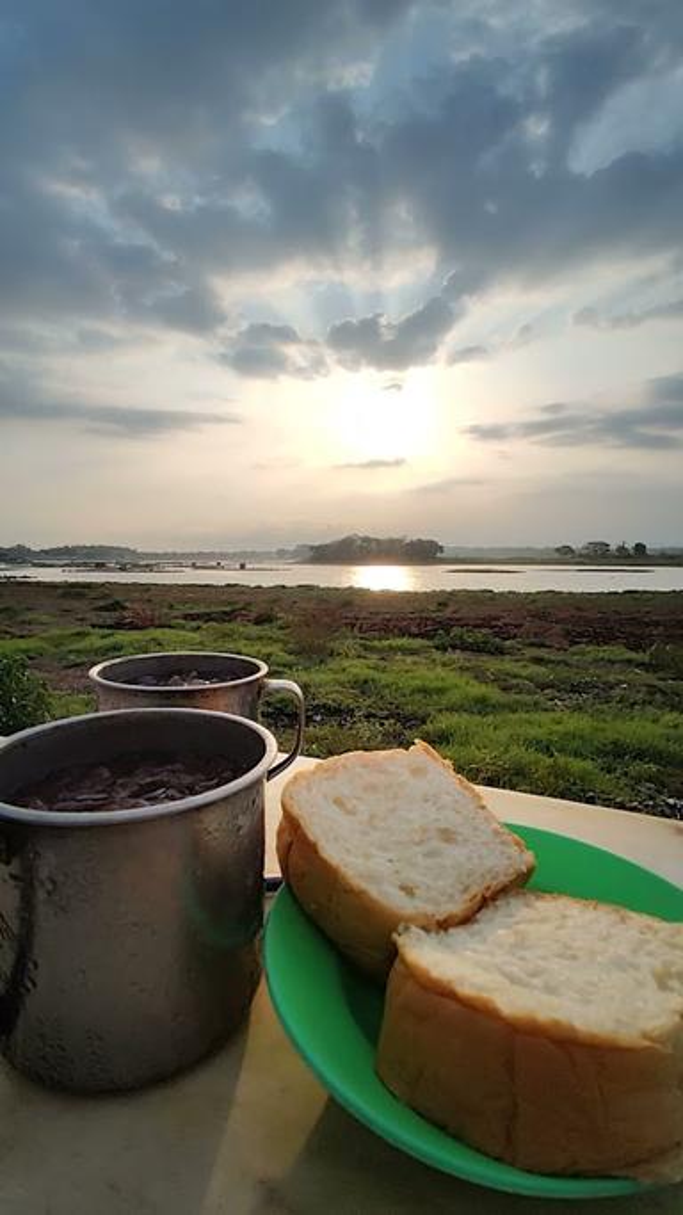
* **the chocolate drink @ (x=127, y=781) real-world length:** 72 mm
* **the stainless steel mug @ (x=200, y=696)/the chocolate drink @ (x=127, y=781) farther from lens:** The stainless steel mug
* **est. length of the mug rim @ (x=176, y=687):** 78 mm
